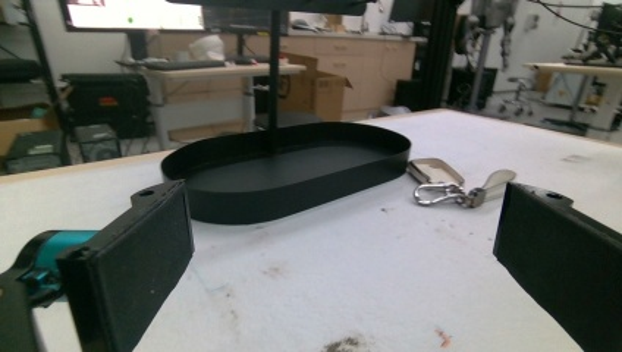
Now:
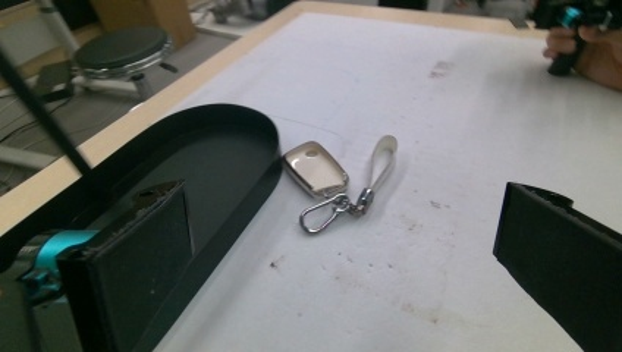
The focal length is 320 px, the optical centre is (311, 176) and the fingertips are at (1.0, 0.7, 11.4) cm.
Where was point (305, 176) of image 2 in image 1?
[425, 172]
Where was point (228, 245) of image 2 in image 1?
[350, 191]
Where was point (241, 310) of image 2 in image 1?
[351, 221]
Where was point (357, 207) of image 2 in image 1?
[467, 196]
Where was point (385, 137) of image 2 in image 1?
[504, 170]
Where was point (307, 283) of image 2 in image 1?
[409, 226]
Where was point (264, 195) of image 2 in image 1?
[386, 178]
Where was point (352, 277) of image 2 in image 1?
[451, 234]
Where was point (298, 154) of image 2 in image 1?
[423, 164]
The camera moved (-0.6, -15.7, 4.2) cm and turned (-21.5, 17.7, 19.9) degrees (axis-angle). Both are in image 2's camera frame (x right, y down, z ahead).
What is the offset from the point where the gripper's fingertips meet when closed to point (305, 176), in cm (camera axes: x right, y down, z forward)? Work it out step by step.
Match in image 1: (425, 172)
Lens distortion: small
With the camera's turn undone = (425, 172) rotated by (21.5, -17.7, -19.9) degrees = (298, 27)
Disparity in y = 27 - 176 = -149 px
Pixels from centre = 27 - 176 = -149 px
Depth = (focal length * move down - pixels from centre * move ahead) / disparity = (320 * (-15.7) - (-149) * 4.2) / (-149) = (-5024 - (-625.8)) / (-149) = -4398.2 / (-149) = 29.5 cm
Right of the camera = (x - centre x) * depth / focal length = (305 - 311) * 29.5 / 320 = -0.6 cm
Down from the camera = (y - centre y) * depth / focal length = (176 - 176) * 29.5 / 320 = 0.0 cm
From the fingertips = (right, down, depth) - fingertips = (-0.6, 0.0, 29.5) - (1.0, 0.7, 11.4) = (-1.6, -0.7, 18.1) cm
Between the fingers? no
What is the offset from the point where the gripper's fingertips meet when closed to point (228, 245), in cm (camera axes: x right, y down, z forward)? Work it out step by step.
Match in image 1: (350, 191)
Lens distortion: small
With the camera's turn undone = (350, 191) rotated by (21.5, -17.7, -19.9) degrees = (231, 71)
Disparity in y = 71 - 245 = -174 px
Pixels from centre = 71 - 176 = -105 px
Depth = (focal length * move down - pixels from centre * move ahead) / disparity = (320 * (-15.7) - (-105) * 4.2) / (-174) = (-5024 - (-441)) / (-174) = -4583 / (-174) = 26.3 cm
Right of the camera = (x - centre x) * depth / focal length = (228 - 311) * 26.3 / 320 = -6.8 cm
Down from the camera = (y - centre y) * depth / focal length = (245 - 176) * 26.3 / 320 = 5.7 cm
From the fingertips = (right, down, depth) - fingertips = (-6.8, 5.7, 26.3) - (1.0, 0.7, 11.4) = (-7.8, 5.0, 14.9) cm
Between the fingers? no
